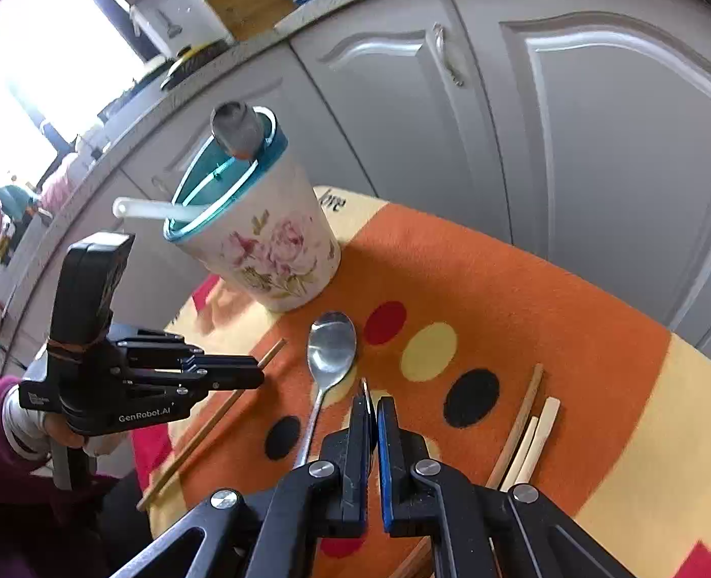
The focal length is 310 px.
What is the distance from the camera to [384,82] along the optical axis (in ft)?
1.648

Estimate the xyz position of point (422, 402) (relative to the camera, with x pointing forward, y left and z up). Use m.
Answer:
(0.168, -0.038, -0.064)

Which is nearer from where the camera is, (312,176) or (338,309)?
(338,309)

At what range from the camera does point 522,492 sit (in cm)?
5.7

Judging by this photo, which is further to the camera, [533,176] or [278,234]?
[533,176]

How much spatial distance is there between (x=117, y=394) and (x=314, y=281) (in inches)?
6.67

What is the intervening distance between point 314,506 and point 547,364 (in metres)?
0.145

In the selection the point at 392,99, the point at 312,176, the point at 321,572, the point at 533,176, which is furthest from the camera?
the point at 312,176

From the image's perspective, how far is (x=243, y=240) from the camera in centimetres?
19.7

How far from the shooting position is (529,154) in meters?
0.399

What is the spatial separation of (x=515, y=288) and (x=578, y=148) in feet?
1.010

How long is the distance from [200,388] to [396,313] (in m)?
0.142

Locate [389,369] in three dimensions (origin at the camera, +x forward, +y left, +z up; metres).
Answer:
(0.190, -0.022, -0.050)

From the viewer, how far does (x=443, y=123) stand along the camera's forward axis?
491mm

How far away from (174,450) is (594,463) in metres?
0.324

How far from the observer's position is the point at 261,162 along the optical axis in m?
0.181

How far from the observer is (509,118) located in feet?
1.236

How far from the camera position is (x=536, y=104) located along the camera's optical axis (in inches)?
12.56

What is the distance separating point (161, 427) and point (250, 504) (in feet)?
0.909

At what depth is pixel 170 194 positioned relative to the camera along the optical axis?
577 mm

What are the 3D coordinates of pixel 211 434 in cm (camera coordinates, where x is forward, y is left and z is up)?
(22.2, 12.3, -11.8)

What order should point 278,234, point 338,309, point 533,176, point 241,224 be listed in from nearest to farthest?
point 241,224 < point 278,234 < point 338,309 < point 533,176

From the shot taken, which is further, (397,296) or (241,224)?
(397,296)
